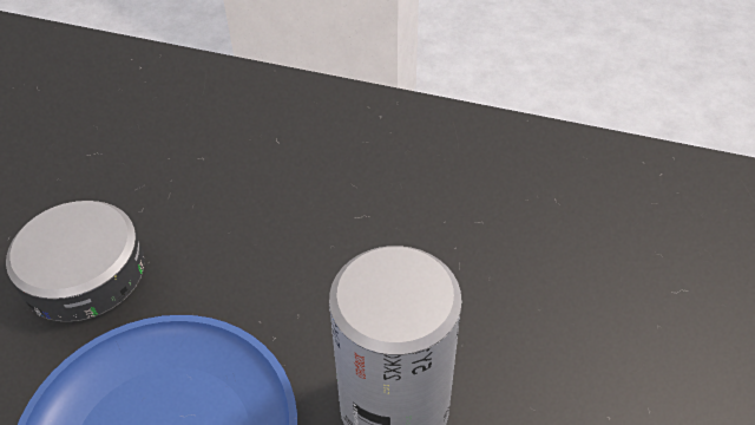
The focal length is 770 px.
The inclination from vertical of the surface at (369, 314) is 90 degrees.
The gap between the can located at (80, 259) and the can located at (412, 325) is 7 inches.
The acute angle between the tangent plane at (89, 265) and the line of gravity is 90 degrees.
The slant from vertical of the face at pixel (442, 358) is 0 degrees.
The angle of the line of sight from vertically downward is 42 degrees.
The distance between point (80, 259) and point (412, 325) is 10 inches.
